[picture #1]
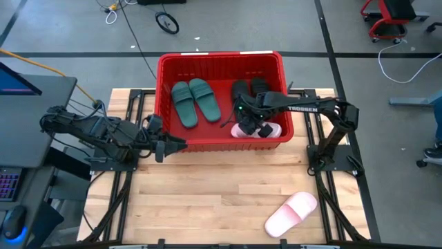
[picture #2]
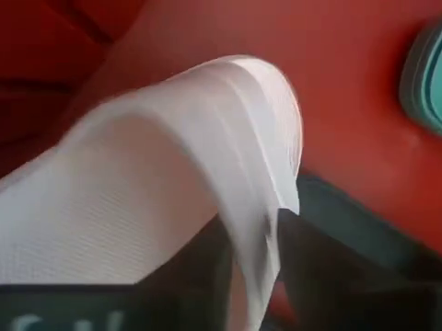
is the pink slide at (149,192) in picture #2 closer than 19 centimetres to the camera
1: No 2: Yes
2: Yes
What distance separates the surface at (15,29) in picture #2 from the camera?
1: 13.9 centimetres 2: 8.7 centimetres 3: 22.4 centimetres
2: 8.7 centimetres
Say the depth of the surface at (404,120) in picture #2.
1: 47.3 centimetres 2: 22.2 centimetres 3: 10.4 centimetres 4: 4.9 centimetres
2: 22.2 centimetres
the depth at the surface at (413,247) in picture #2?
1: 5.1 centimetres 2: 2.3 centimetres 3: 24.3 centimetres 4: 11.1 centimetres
3: 24.3 centimetres
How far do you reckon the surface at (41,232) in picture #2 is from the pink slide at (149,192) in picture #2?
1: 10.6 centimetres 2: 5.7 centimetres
2: 5.7 centimetres
